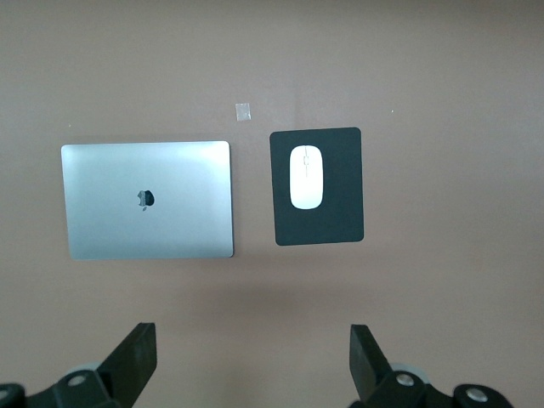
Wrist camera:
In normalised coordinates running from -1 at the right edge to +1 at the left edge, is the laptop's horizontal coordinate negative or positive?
positive
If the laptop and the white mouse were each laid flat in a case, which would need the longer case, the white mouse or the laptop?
the laptop
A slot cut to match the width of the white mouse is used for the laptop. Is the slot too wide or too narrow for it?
too narrow
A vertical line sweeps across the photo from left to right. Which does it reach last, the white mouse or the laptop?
the white mouse
